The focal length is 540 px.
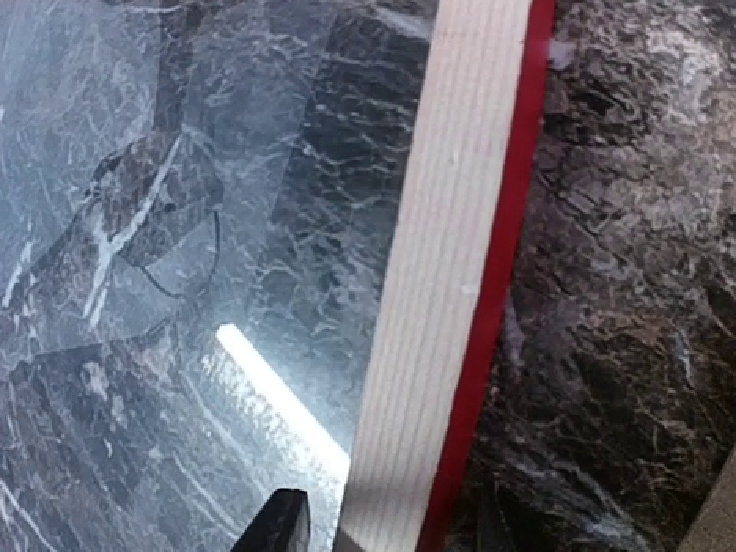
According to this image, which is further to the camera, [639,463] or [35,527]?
[35,527]

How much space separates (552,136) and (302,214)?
5.7cm

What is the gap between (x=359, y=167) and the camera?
0.11 metres

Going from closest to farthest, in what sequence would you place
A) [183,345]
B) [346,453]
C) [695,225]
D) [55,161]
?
[695,225]
[346,453]
[183,345]
[55,161]

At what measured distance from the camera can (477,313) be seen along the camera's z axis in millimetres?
83

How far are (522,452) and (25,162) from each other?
0.21 meters

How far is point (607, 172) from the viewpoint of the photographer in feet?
0.29

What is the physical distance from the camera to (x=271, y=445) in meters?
0.12

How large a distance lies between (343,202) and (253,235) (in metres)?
0.03

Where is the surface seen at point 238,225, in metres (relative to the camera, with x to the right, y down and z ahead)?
(-0.032, -0.012, 0.129)

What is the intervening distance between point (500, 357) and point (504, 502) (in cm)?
2.7

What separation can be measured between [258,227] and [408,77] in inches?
1.94

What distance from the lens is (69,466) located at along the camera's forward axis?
0.17m

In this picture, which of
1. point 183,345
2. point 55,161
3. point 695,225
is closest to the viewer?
point 695,225

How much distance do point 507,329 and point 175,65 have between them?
118 millimetres

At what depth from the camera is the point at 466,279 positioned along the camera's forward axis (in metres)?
0.08

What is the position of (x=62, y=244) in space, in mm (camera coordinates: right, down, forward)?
(-109, -10, 170)

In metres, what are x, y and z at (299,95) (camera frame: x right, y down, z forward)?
(-0.016, -0.042, 0.121)

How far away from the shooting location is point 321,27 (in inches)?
4.66

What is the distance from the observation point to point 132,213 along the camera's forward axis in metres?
0.15

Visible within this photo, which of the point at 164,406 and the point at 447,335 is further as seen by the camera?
the point at 164,406

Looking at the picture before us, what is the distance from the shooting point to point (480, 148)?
8.0 cm

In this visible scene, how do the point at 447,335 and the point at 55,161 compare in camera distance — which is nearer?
the point at 447,335
